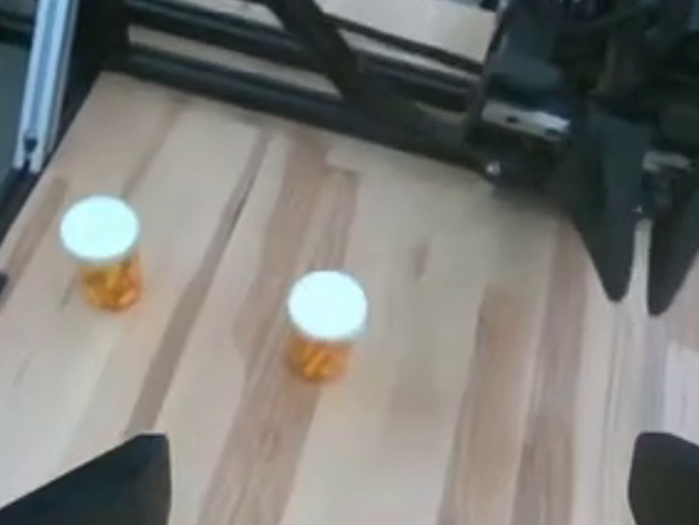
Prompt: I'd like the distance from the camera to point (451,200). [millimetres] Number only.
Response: 607

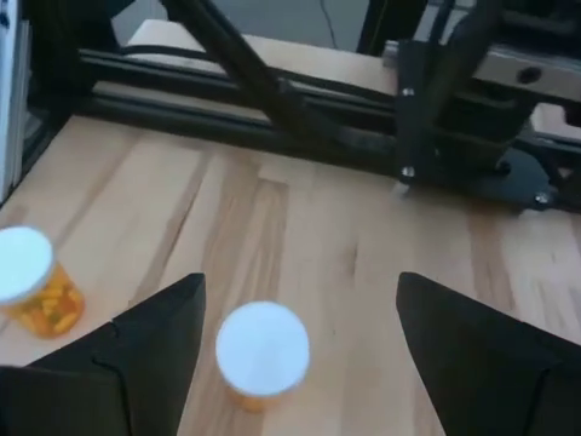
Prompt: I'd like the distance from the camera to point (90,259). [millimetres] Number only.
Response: 275

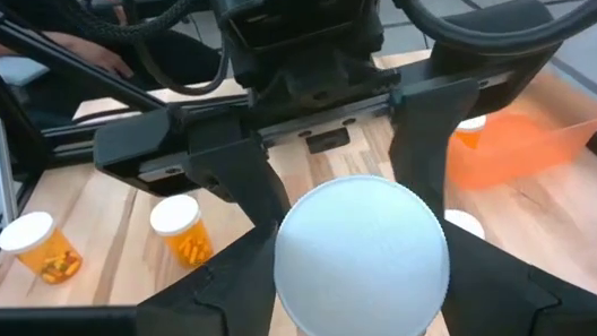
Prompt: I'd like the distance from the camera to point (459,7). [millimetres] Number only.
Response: 3100

